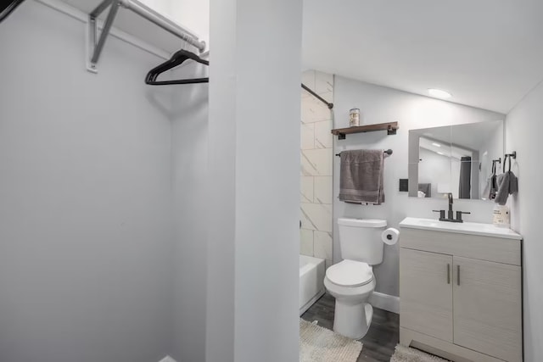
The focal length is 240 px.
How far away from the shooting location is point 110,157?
4.08 ft

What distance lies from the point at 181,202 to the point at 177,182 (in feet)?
0.40

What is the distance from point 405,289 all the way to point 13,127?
2.46 m

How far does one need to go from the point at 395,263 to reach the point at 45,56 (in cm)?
284

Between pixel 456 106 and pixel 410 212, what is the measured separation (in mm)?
988

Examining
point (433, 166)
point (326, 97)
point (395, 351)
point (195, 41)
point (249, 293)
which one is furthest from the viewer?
point (326, 97)

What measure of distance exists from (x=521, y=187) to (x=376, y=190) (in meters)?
0.96

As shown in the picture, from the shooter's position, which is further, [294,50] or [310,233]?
[310,233]

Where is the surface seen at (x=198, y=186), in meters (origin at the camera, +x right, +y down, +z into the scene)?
(-0.41, 0.03, 1.37)

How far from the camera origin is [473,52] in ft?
3.47

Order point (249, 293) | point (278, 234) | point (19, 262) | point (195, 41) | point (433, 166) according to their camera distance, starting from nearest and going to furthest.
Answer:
point (249, 293) < point (278, 234) < point (19, 262) < point (195, 41) < point (433, 166)

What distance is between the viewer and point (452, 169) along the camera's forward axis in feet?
6.86

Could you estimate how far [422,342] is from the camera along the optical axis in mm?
1789

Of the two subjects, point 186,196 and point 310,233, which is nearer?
point 186,196

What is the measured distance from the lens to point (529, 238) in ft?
4.47

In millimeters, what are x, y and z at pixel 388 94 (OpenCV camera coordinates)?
(1131, -839, 2348)

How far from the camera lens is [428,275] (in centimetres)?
176

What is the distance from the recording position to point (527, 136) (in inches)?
54.4

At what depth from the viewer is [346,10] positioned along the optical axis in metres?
1.07

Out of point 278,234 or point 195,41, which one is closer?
point 278,234

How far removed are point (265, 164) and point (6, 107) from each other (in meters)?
1.08

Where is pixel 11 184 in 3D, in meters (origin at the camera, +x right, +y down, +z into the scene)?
(-1.04, 0.01, 0.97)

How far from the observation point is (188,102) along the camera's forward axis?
142 centimetres
